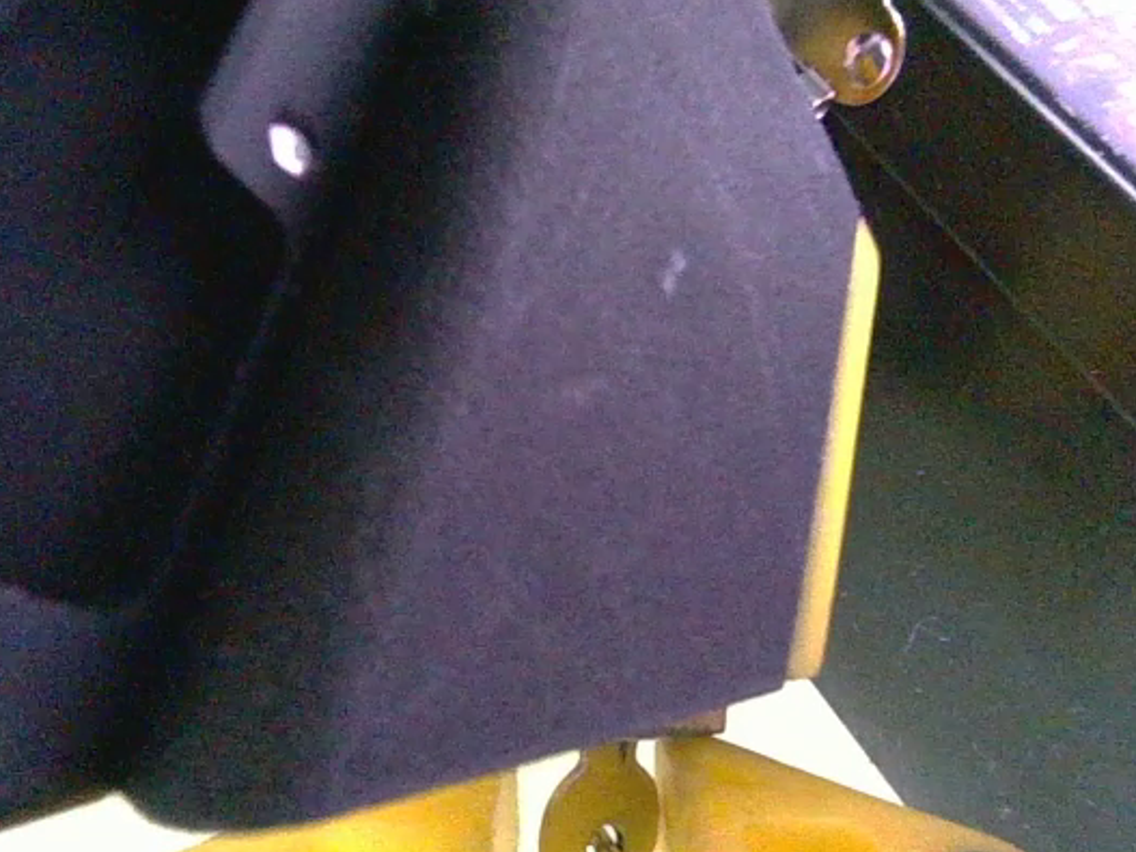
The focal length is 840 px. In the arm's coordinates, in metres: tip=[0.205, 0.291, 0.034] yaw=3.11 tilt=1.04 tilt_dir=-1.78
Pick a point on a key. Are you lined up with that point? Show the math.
Key: pixel (598, 818)
Where the gripper would land, going straight down: (584, 770)
Gap right in the image ~ 0.000 m
Gap up in the image ~ -0.006 m
Image right, in the arm's axes = (cos(yaw), sin(yaw)) = (cos(3.11), sin(3.11)) = (-1.000, 0.032)
Image up, in the arm's axes = (-sin(yaw), cos(yaw)) = (-0.032, -1.000)
Move = gap right * image right + gap up * image up = 0.000 * (-1.000, 0.032) + (-0.006) * (-0.032, -1.000) = (0.000, 0.006) m
New position = tip + move = (0.205, 0.291) + (0.000, 0.006) = (0.205, 0.297) m
Length of the move = sqrt(0.000**2 + 0.006**2) = 0.006 m
Lined up (within 0.02 m)? 0.006 < 0.02, so yes
